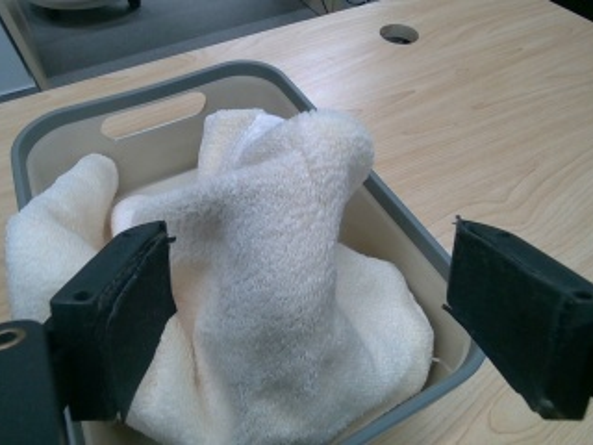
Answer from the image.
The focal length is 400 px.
farther from viewpoint the spot at pixel 49,177 vs the spot at pixel 412,39 = spot at pixel 412,39
measured depth of the spot at pixel 221,342 (cm) = 15
sensor-to-spot at pixel 12,249 distance (cm) = 17
dist the spot at pixel 67,49 to the spot at pixel 49,177 (cm) = 155
the spot at pixel 67,49 depth (from camera) (cm) = 149
the spot at pixel 145,190 depth (from camera) (cm) = 34
